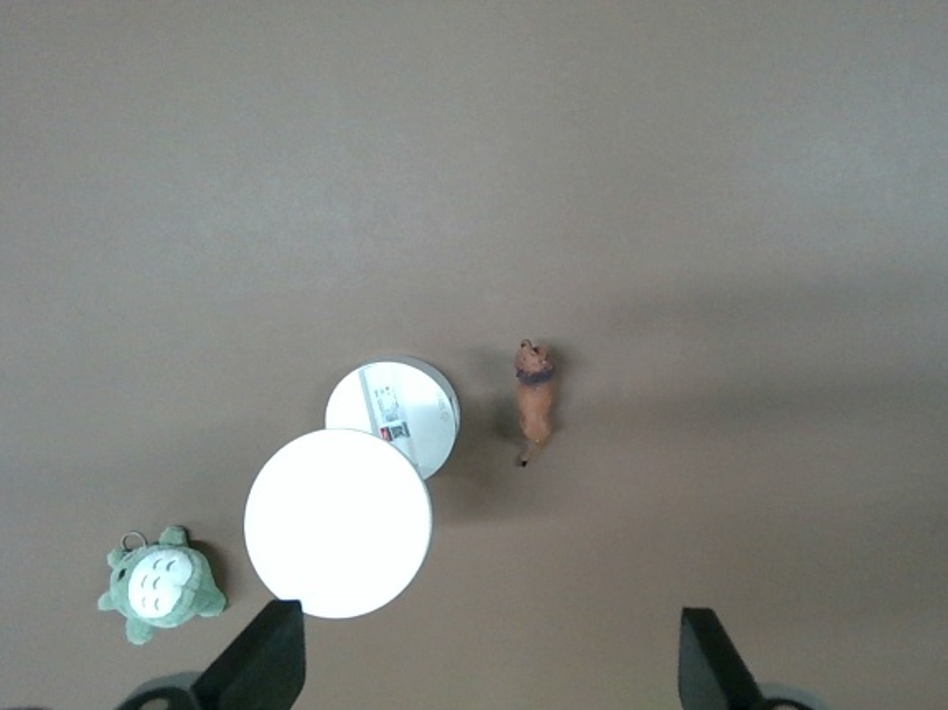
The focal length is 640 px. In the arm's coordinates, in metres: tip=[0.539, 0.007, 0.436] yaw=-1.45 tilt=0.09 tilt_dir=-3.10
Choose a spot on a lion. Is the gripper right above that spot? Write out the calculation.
Lion: at (536, 386)
Spot straight below the gripper: (523, 397)
Error right in the image ≈ 0.011 m
Error up in the image ≈ 0.011 m
Image right, in the arm's axes = (cos(yaw), sin(yaw)) = (cos(-1.45), sin(-1.45)) = (0.121, -0.993)
Image up, in the arm's axes = (-sin(yaw), cos(yaw)) = (0.993, 0.121)
Move = error right × image right + error up × image up = 0.011 × (0.121, -0.993) + 0.011 × (0.993, 0.121) = (0.012, -0.010) m
New position = tip + move = (0.539, 0.007) + (0.012, -0.010) = (0.551, -0.003) m
Length of the move = √(0.012² + (-0.010)²) = 0.016 m
Lined up (within 0.02 m)? 0.016 < 0.02, so yes
